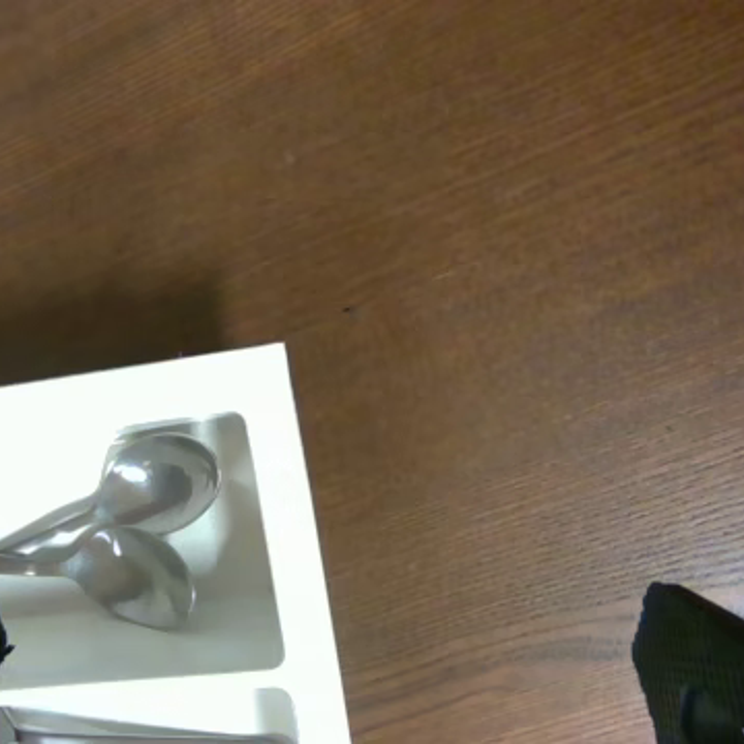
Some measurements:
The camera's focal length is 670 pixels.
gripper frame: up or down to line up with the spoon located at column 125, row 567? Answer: down
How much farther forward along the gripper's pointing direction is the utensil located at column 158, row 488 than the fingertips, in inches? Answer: 6.1 in
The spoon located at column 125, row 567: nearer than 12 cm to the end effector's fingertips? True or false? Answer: false
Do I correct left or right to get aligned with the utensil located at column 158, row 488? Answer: left
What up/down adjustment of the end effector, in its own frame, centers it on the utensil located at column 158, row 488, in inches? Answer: 3.4 in down
